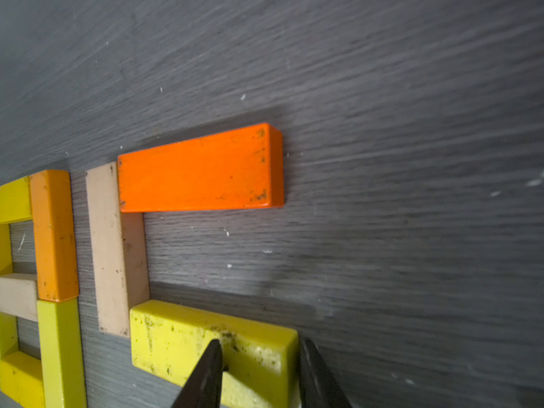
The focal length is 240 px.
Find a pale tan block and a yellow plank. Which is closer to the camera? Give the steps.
Pale tan block: at (117, 229), depth ≈ 13.1 cm
Yellow plank: at (58, 315), depth ≈ 17.0 cm
Depths: 13.1 < 17.0
Closer: pale tan block
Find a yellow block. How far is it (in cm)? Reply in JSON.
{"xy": [174, 331], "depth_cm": 10.8}
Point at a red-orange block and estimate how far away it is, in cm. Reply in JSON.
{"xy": [223, 170], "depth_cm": 9.5}
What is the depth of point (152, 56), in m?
0.131
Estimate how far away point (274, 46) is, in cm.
9.8
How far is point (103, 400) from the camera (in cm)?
17.3
